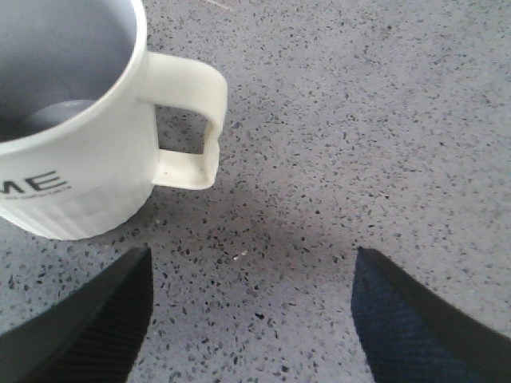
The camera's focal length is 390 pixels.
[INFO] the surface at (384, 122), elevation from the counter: 0.0 in
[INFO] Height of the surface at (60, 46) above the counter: 1.7 in
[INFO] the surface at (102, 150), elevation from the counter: 3.1 in
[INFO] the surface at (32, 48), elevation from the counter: 1.7 in
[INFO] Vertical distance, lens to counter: 7.6 in
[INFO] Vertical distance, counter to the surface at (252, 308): 0.0 in
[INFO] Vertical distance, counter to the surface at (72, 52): 1.5 in
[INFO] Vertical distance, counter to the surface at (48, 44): 1.7 in
